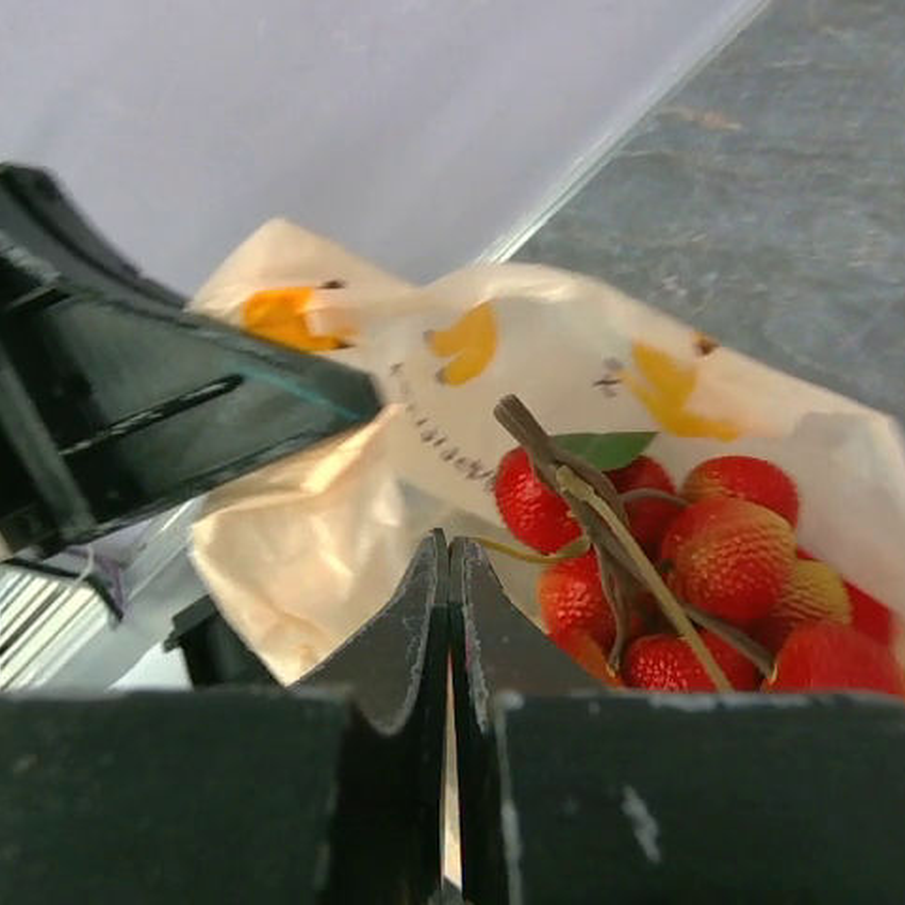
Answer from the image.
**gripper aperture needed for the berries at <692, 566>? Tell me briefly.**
roughly 0.032 metres

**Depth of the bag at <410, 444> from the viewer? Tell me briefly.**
Around 0.207 metres.

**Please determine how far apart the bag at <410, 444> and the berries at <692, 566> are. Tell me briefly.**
I get 0.083 metres.

